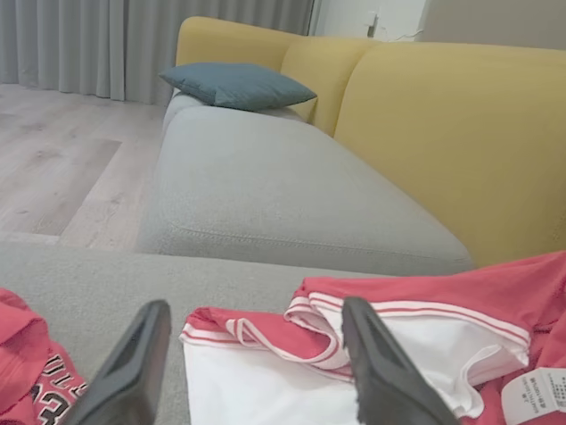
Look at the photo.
In this image, the blue pillow at (236,85) is behind the yellow backrest at (529,129) by roughly 37.0 inches.
Between the spot at (20,258) and the spot at (553,88), the object deeper in the scene is the spot at (553,88).
The spot at (46,7) lies at roughly 127.5 inches from the camera.
